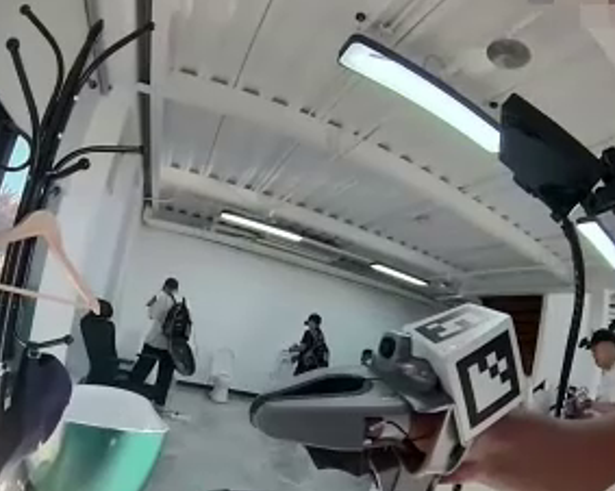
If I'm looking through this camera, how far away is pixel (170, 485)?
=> 1.61 meters
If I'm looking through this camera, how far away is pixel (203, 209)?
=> 4.48 meters
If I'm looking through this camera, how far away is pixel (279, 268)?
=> 4.87 meters
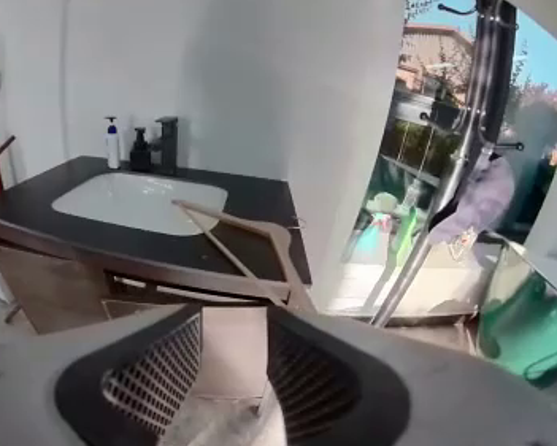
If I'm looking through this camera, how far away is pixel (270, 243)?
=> 0.48 meters
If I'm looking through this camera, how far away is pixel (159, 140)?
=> 0.65 meters
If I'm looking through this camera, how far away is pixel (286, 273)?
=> 0.41 meters
